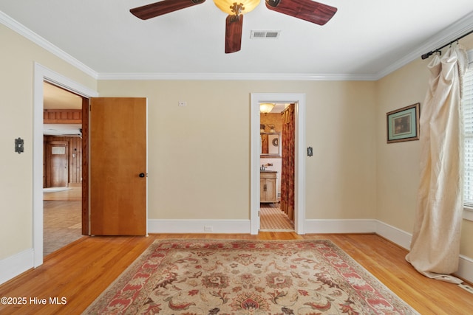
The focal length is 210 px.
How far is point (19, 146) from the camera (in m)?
2.19
